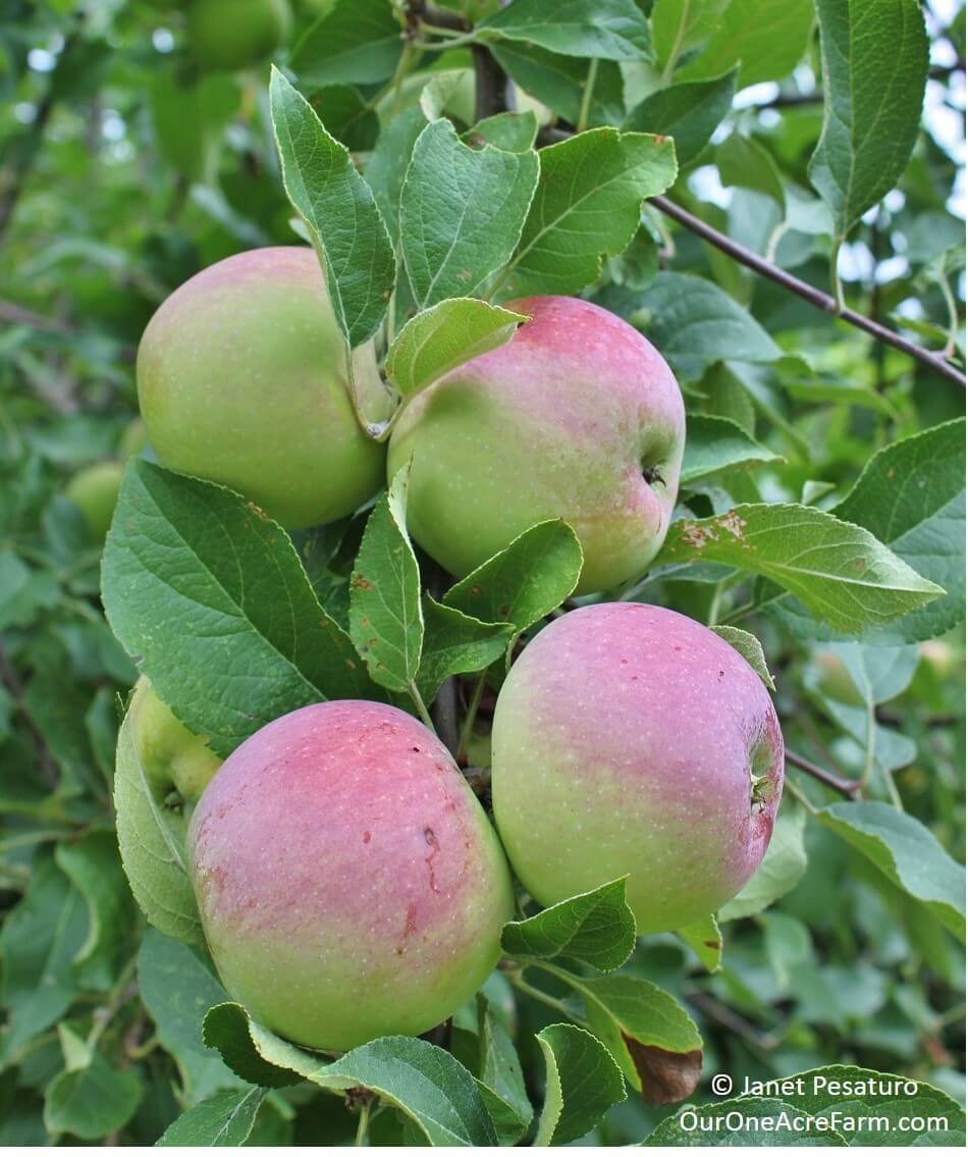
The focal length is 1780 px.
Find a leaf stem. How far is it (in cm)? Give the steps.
Pixel: (470, 720)
Edges: (459, 766), (485, 670)
Size in the image = √((485 − 459)² + (766 − 670)²) = 99 px
Physical size ≈ 2.3 cm
Distance = focal length × physical size / size in the image = 1780 × 2.3 / 99 = 41.4 cm
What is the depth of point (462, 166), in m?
0.41
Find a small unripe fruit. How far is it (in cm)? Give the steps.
Pixel: (348, 877)
Edges: (300, 711), (390, 1034)
Size in the image = √((390 − 300)² + (1034 − 711)²) = 335 px
Physical size ≈ 6.7 cm
Distance = focal length × physical size / size in the image = 1780 × 6.7 / 335 = 35.6 cm
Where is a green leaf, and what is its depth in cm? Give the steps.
Pixel: (220, 608)
Edges: (122, 482), (299, 704)
Size in the image = √((299 − 122)² + (704 − 482)²) = 284 px
Physical size ≈ 6.4 cm
Distance = focal length × physical size / size in the image = 1780 × 6.4 / 284 = 40.1 cm
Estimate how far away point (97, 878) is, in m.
0.56
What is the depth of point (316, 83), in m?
0.50
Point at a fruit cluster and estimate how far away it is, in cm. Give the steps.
Pixel: (572, 711)
Edges: (311, 254), (485, 977)
Size in the image = √((485 − 311)² + (977 − 254)²) = 744 px
Physical size ≈ 15.7 cm
Distance = focal length × physical size / size in the image = 1780 × 15.7 / 744 = 37.6 cm
